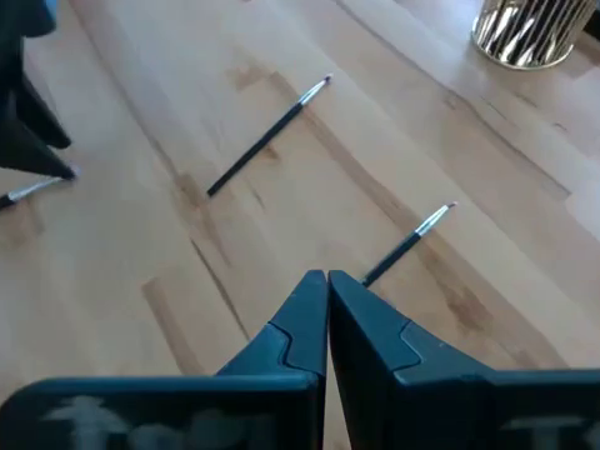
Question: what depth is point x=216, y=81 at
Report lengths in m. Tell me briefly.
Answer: Seen from the camera, point x=216, y=81 lies at a depth of 0.344 m.

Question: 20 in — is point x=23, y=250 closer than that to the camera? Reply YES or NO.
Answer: YES

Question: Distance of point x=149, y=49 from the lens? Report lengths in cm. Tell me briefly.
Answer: From the viewpoint of this photo, point x=149, y=49 is 36.8 cm away.

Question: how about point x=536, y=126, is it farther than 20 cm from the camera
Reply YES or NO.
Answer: YES

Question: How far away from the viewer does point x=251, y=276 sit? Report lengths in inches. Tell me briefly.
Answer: In this image, the depth of point x=251, y=276 is roughly 10.6 in.

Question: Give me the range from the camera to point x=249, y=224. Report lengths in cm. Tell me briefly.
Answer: Measured from the camera, point x=249, y=224 is 28.4 cm away.

